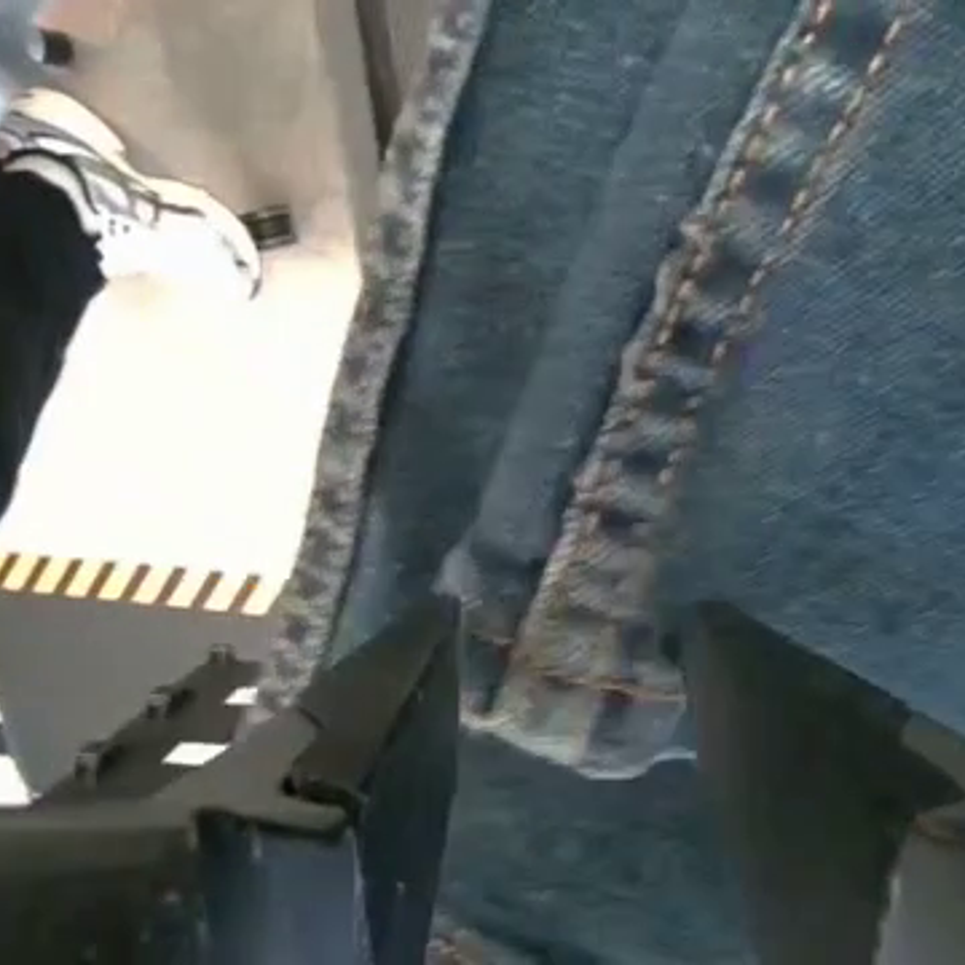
The jeans at pixel (843,344) — how far ahead of the fingertips along the approach axis in inches? Just the number.
0.2
Before grasping the jeans at pixel (843,344), should you move the gripper right?
Yep.
Do the fingers need to come up or go down in the wrist cam's view to aim at the jeans at pixel (843,344)?
up
